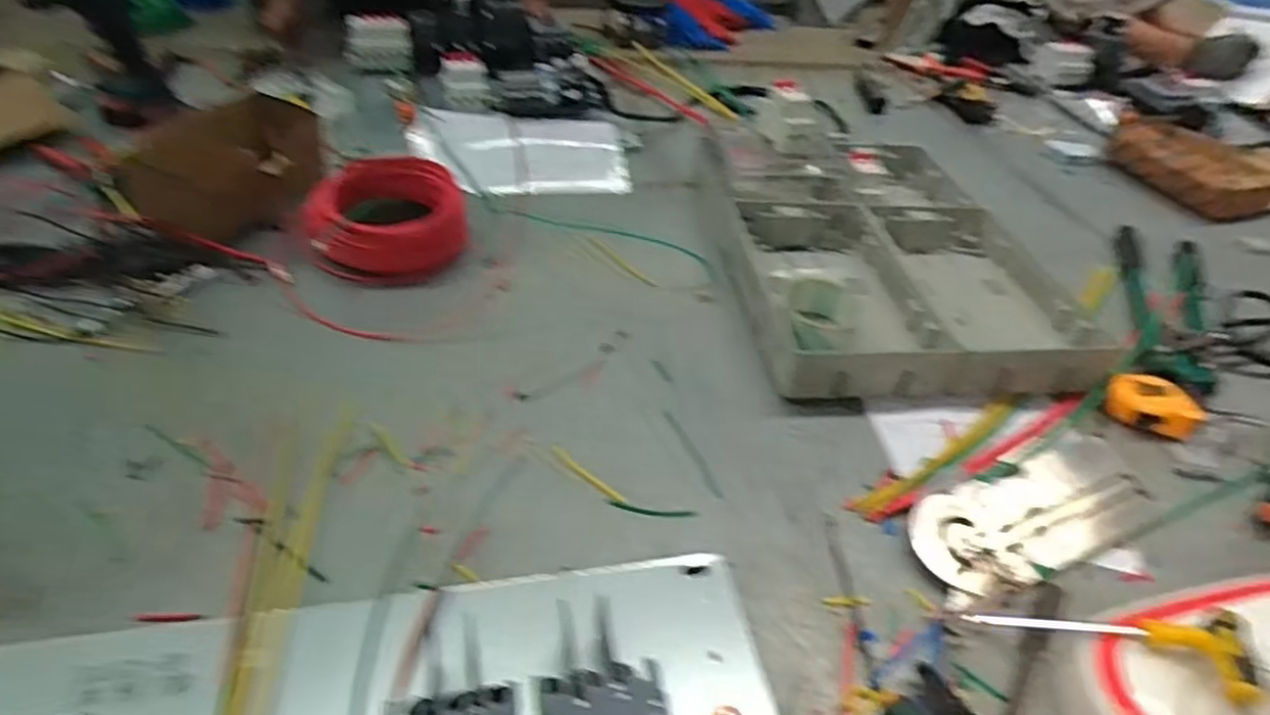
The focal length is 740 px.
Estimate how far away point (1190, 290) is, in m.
0.90
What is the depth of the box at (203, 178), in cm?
93.1
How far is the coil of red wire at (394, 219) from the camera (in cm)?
89.3
